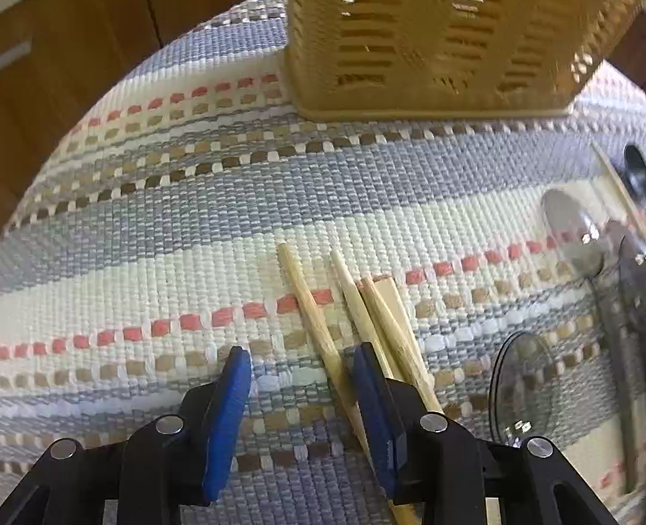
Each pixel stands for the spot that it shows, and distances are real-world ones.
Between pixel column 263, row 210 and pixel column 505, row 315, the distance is 112mm.
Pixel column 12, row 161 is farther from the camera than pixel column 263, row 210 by 123mm.
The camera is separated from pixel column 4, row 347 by 119mm.
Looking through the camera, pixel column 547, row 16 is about 110mm away.
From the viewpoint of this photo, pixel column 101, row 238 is 142mm away.
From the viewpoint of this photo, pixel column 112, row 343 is 126mm away.
